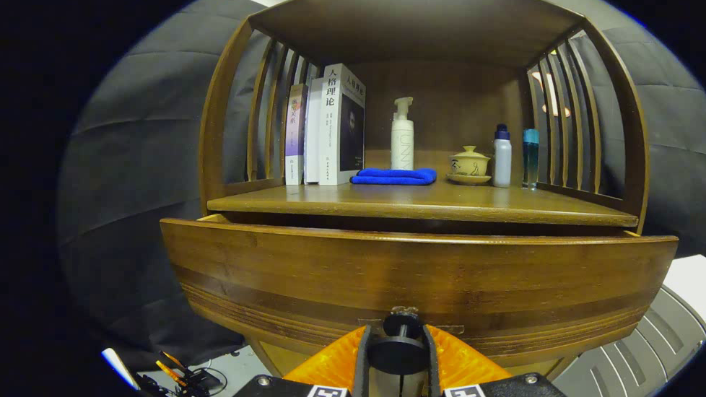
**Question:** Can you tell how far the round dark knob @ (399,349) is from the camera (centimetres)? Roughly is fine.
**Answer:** 10 centimetres

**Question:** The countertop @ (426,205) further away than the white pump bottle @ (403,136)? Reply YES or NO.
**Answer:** NO

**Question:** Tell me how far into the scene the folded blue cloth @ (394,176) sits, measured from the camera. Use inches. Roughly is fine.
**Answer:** 16 inches

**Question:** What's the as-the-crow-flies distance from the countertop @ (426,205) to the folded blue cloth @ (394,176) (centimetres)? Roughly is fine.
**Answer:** 21 centimetres

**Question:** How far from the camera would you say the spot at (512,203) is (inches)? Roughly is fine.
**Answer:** 8 inches

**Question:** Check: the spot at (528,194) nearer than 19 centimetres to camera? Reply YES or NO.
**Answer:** NO

